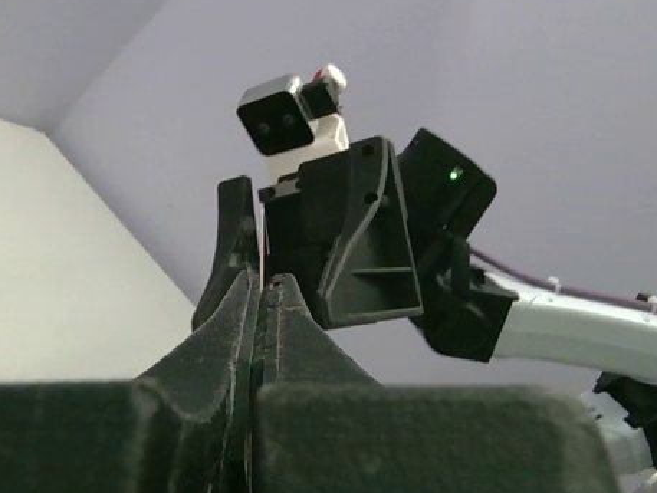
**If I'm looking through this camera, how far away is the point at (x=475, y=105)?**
81.8 cm

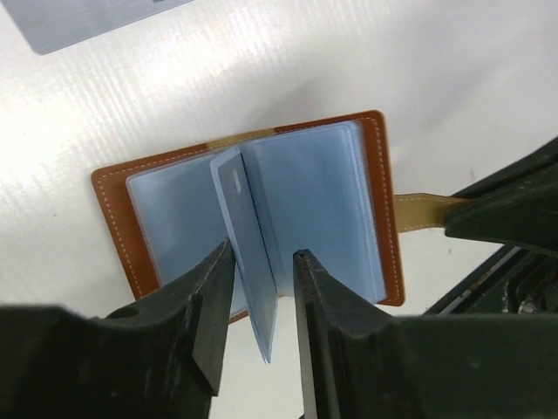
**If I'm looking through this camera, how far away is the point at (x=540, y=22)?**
29.5 cm

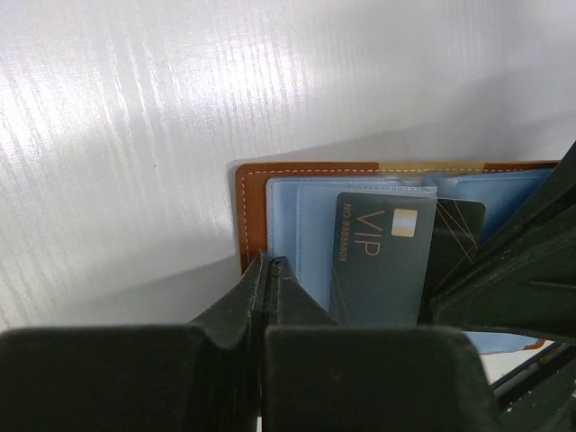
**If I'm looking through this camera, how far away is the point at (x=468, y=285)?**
13.2 cm

